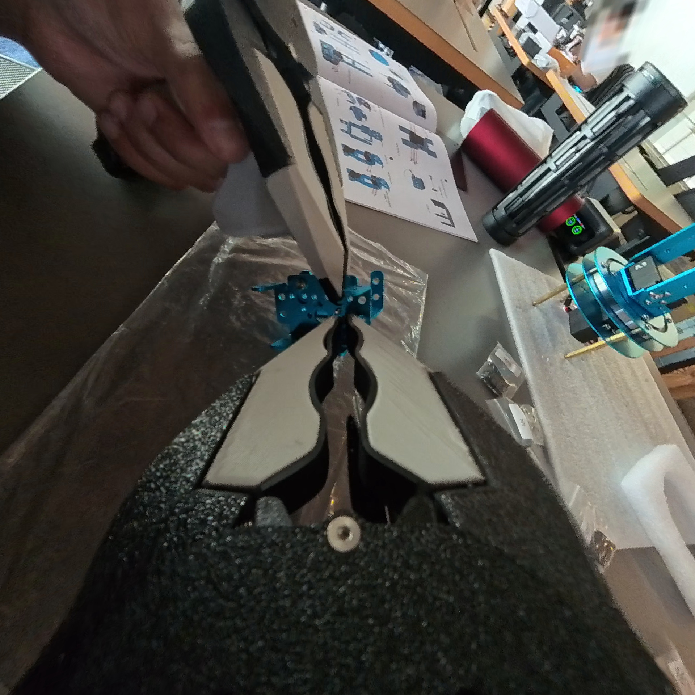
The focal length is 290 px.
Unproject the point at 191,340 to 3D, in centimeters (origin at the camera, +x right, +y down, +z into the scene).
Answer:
(-8.7, -0.4, 16.3)

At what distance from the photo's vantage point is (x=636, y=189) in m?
1.111

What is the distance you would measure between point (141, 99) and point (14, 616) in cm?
21.3

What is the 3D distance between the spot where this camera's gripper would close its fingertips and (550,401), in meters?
0.243

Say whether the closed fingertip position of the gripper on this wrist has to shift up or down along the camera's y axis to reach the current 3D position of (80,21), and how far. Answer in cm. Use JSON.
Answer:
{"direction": "up", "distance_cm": 12.5}

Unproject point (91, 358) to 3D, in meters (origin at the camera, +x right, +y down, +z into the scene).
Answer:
(-0.121, 0.005, 0.138)

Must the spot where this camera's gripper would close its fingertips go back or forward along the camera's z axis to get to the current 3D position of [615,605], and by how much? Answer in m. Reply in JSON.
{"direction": "back", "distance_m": 0.106}

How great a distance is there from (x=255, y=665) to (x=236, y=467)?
1.37 inches

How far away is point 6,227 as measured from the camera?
14.6 centimetres

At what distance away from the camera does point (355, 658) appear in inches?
1.53

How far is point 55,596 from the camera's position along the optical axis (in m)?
0.104

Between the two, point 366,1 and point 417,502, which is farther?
point 366,1

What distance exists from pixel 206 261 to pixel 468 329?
230 mm

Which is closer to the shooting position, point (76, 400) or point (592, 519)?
point (76, 400)

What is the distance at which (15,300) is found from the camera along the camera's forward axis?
13.6 centimetres

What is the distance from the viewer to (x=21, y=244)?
5.75 inches

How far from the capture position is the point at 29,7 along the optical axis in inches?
5.07

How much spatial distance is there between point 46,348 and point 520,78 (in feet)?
10.221

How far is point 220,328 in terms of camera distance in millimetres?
173

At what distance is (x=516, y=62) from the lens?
2.051 metres

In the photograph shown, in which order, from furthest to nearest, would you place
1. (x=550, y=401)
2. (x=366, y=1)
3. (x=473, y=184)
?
(x=366, y=1) > (x=473, y=184) > (x=550, y=401)

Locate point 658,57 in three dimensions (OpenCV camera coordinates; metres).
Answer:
(3.941, -3.684, 3.698)

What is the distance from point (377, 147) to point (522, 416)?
1.097 feet

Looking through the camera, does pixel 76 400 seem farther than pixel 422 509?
Yes

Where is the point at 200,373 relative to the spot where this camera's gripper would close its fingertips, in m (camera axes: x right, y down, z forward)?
(-0.078, 0.029, 0.005)

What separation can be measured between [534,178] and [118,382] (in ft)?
1.439

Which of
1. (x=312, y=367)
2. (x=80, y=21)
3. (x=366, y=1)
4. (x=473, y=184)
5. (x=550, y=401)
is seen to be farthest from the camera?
(x=366, y=1)
